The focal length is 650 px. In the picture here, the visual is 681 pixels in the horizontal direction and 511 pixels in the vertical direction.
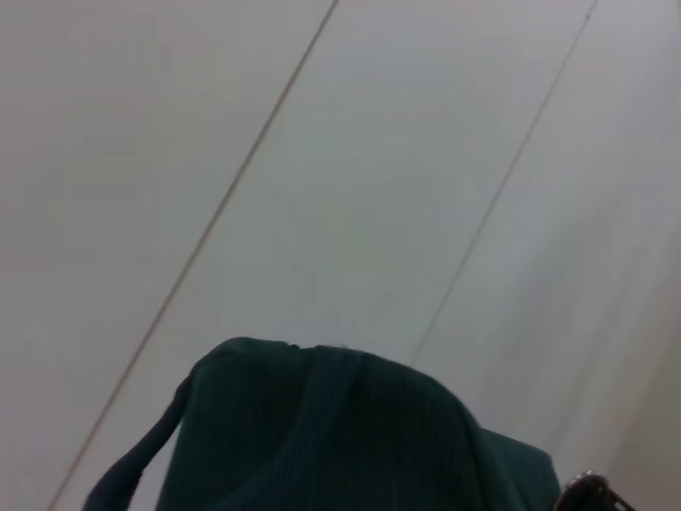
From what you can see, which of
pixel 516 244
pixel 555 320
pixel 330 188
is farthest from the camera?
pixel 555 320

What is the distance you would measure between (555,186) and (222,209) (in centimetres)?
54.1

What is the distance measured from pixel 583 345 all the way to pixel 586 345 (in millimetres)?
12

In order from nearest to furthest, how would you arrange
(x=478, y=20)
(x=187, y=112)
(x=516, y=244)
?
(x=187, y=112)
(x=478, y=20)
(x=516, y=244)

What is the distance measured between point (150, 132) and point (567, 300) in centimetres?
76.8

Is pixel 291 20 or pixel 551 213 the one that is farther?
pixel 551 213

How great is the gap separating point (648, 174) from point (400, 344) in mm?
622

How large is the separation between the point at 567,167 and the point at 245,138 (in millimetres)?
549

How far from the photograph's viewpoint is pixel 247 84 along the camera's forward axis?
0.49 metres

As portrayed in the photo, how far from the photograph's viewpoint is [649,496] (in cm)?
144.2

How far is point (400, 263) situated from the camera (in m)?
0.69

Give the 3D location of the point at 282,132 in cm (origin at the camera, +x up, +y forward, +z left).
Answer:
(10.2, 52.7, 4.2)

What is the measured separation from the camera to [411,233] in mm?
686

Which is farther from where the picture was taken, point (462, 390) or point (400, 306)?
point (462, 390)

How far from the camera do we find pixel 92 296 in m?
0.45

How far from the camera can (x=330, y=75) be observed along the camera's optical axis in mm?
545

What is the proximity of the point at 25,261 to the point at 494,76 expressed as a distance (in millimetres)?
513

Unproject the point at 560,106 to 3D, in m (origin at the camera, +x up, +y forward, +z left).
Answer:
(0.192, 0.829, -0.287)

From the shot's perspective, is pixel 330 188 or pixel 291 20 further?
pixel 330 188

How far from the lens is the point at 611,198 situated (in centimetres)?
102.0

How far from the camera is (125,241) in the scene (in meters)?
0.46

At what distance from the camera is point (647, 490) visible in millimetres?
1448

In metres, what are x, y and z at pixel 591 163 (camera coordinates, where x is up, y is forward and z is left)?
(0.136, 0.934, -0.367)
